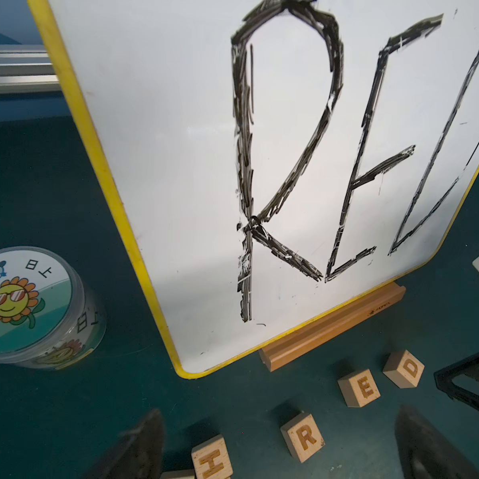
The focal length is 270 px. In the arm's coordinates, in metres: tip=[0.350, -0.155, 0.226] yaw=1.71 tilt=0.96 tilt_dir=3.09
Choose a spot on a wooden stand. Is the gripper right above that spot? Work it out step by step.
Wooden stand: pixel (288, 348)
Going straight down, the gripper lands at: (225, 407)
Offset right in the picture ≈ 0.051 m
Offset up in the picture ≈ 0.047 m
Picture right, in the arm's axes = (cos(yaw), sin(yaw)) = (cos(1.71), sin(1.71)) = (-0.139, 0.990)
Picture up, in the arm's axes = (-sin(yaw), cos(yaw)) = (-0.990, -0.139)
Move = offset right × picture right + offset up × picture up = 0.051 × (-0.139, 0.990) + 0.047 × (-0.990, -0.139) = (-0.054, 0.044) m
Goal = tip + move = (0.350, -0.155) + (-0.054, 0.044) = (0.296, -0.111) m
Distance to move = √((-0.054)² + 0.044²) = 0.070 m
Lined up (within 0.02 m)? 0.070 ≥ 0.02, so no
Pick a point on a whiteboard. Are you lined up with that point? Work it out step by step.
Whiteboard: pixel (288, 132)
Going straight down, the gripper lands at: (225, 407)
Offset right in the picture ≈ 0.005 m
Offset up in the picture ≈ 0.131 m
Picture right, in the arm's axes = (cos(yaw), sin(yaw)) = (cos(1.71), sin(1.71)) = (-0.139, 0.990)
Picture up, in the arm's axes = (-sin(yaw), cos(yaw)) = (-0.990, -0.139)
Move = offset right × picture right + offset up × picture up = 0.005 × (-0.139, 0.990) + 0.131 × (-0.990, -0.139) = (-0.130, -0.013) m
Goal = tip + move = (0.350, -0.155) + (-0.130, -0.013) = (0.220, -0.168) m
Distance to move = √((-0.130)² + (-0.013)²) = 0.131 m
Lined up (within 0.02 m)? 0.131 ≥ 0.02, so no
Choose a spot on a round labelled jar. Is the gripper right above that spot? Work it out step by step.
Round labelled jar: pixel (20, 313)
Going straight down, the gripper lands at: (225, 407)
Offset right in the picture ≈ -0.160 m
Offset up in the picture ≈ 0.059 m
Picture right, in the arm's axes = (cos(yaw), sin(yaw)) = (cos(1.71), sin(1.71)) = (-0.139, 0.990)
Picture up, in the arm's axes = (-sin(yaw), cos(yaw)) = (-0.990, -0.139)
Move = offset right × picture right + offset up × picture up = -0.160 × (-0.139, 0.990) + 0.059 × (-0.990, -0.139) = (-0.036, -0.167) m
Goal = tip + move = (0.350, -0.155) + (-0.036, -0.167) = (0.314, -0.322) m
Distance to move = √((-0.036)² + (-0.167)²) = 0.171 m
Lined up (within 0.02 m)? 0.171 ≥ 0.02, so no
